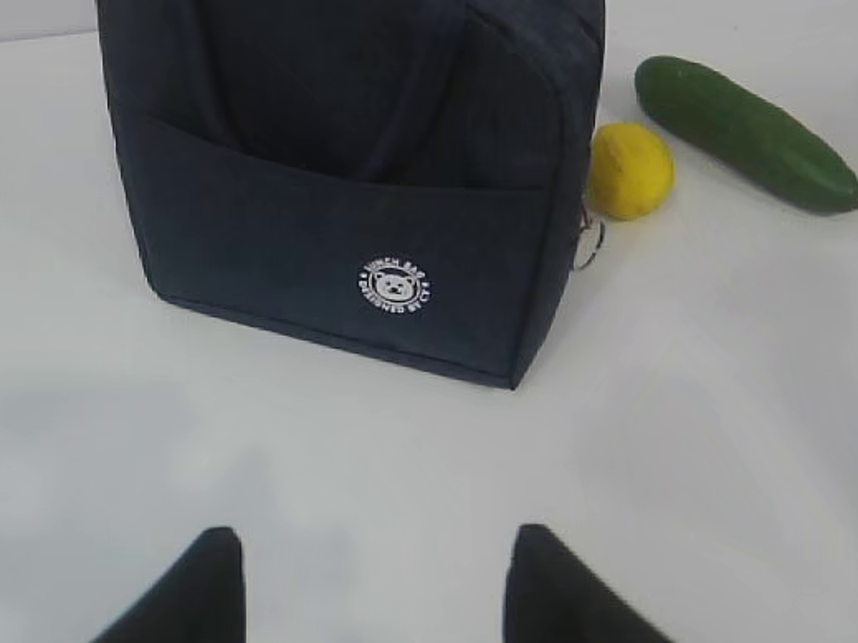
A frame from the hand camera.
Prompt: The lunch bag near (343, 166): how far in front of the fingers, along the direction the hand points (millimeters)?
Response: Roughly 259 millimeters.

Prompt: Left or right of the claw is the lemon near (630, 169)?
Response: The answer is right.

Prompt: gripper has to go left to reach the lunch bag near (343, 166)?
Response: Yes.

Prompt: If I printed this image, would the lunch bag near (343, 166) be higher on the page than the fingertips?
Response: Yes.

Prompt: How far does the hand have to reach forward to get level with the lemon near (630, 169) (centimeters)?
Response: I'd say 39.5 centimeters.

